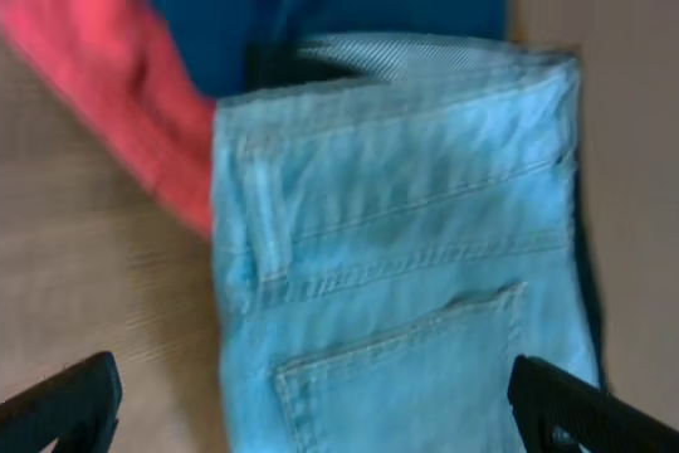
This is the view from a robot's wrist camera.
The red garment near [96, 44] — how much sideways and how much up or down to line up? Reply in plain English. 9.3 cm left and 7.0 cm up to line up with the red garment near [96, 44].
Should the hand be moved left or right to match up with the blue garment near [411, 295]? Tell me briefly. Right, as far as I can tell.
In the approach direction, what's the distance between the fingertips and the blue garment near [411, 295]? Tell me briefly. About 9.2 cm along the axis.
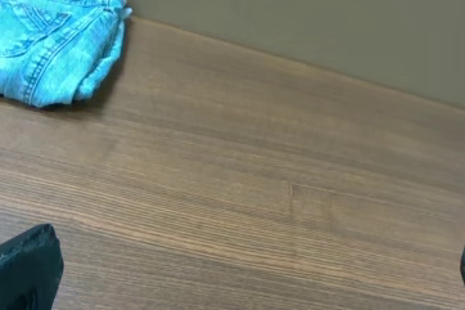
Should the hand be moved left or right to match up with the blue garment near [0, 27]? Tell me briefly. Left, as far as I can tell.
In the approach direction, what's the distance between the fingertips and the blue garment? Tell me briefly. About 33.9 cm along the axis.
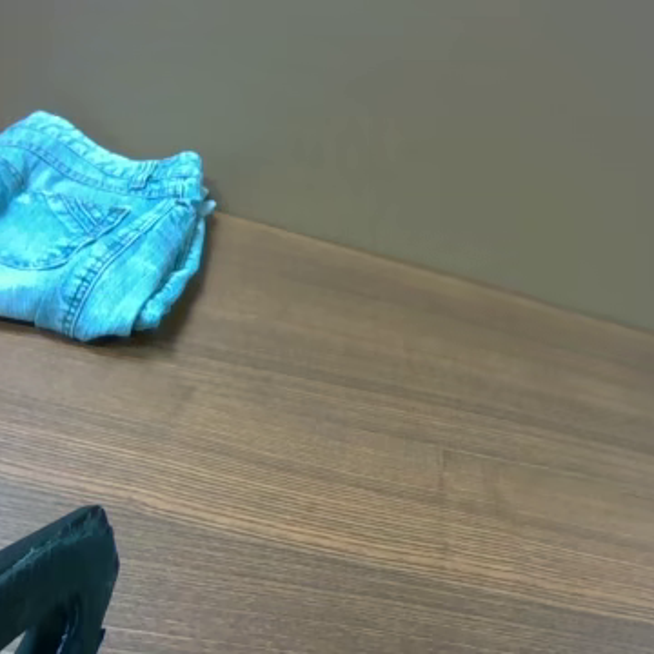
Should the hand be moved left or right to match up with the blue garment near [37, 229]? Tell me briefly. Left, as far as I can tell.
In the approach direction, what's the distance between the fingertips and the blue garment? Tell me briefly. About 34.1 cm along the axis.
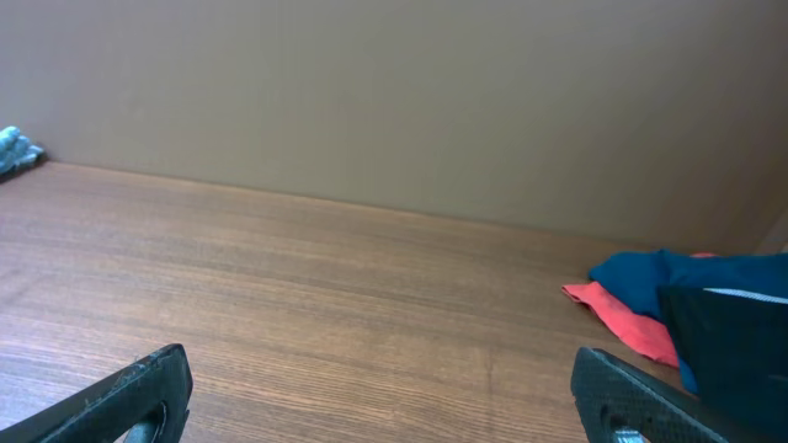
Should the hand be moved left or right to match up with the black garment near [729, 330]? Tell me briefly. Right, as far as I can tell.
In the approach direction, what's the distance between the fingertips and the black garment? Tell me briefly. About 21.0 cm along the axis.
